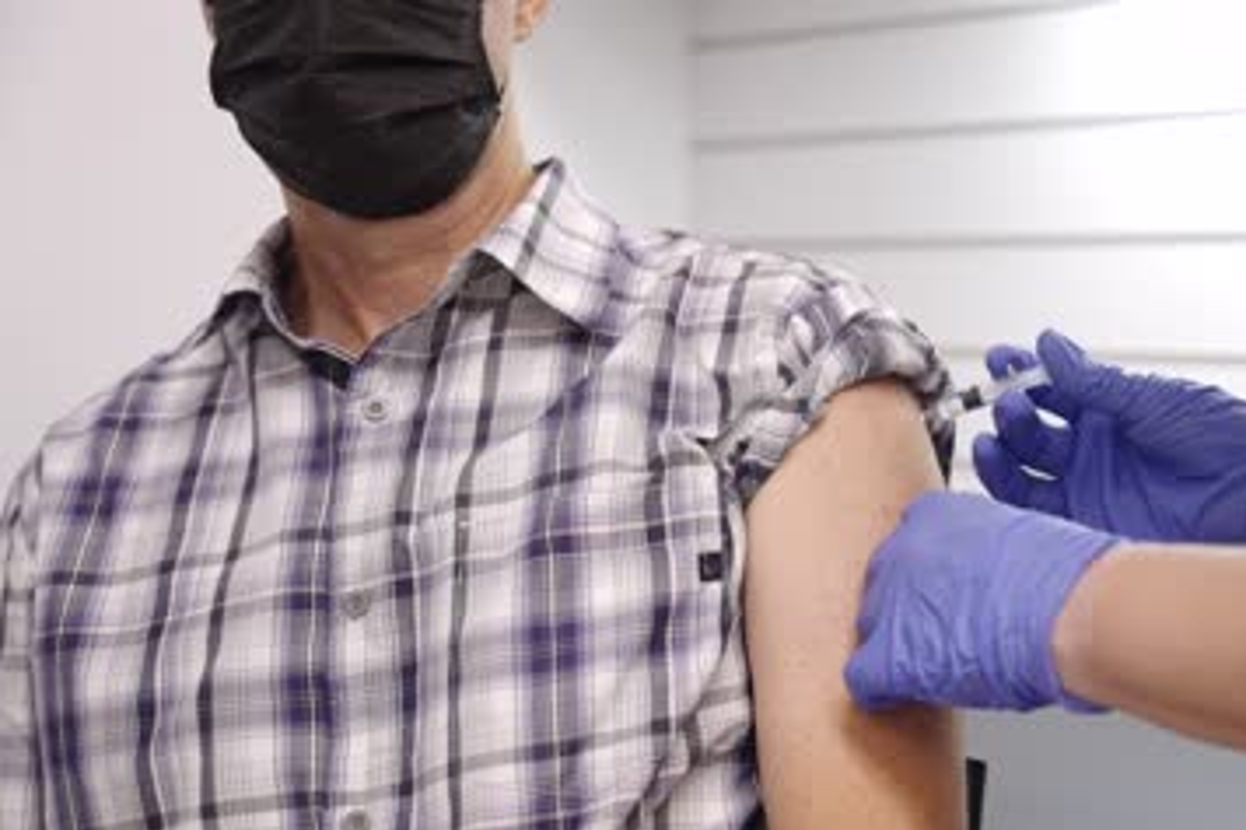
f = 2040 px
Say the depth of the blue nitrile glove located at 1149,453.
A. 21 inches B. 44 inches C. 10 inches
B
Say the depth of the shirt collar located at 516,246.
A. 18 inches B. 38 inches C. 26 inches
B
Say the depth of the syringe located at 985,397.
A. 27 inches B. 18 inches C. 41 inches D. 62 inches
C
